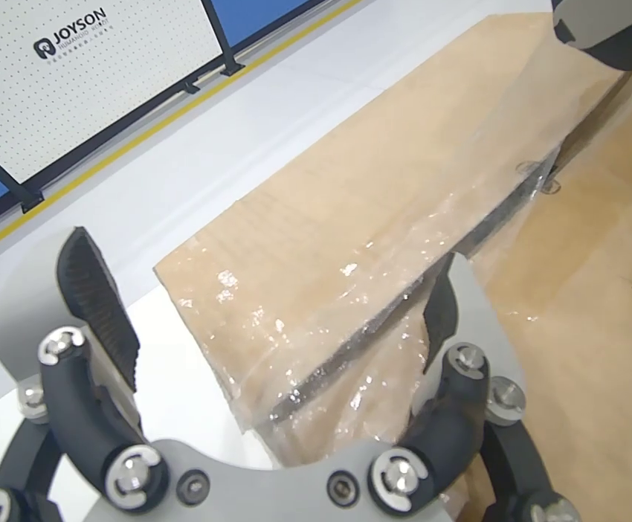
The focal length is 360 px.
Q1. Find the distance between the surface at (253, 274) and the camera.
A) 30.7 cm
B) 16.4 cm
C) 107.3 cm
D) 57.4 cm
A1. B) 16.4 cm

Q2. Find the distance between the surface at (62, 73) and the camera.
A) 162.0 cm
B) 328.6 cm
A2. A) 162.0 cm

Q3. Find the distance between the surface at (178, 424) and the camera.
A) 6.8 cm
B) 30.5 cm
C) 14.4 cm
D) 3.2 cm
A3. B) 30.5 cm

